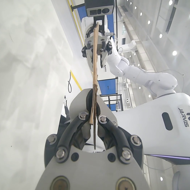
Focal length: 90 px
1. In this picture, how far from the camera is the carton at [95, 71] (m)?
0.122 metres
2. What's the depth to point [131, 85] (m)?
5.523 metres
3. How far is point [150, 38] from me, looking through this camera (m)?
4.574 metres
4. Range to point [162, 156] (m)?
0.316 metres
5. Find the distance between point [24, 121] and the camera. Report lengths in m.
0.220 metres
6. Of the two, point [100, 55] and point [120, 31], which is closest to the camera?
point [100, 55]
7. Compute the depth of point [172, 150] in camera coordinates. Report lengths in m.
0.287 metres
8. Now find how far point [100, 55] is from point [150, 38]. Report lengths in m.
6.053 metres
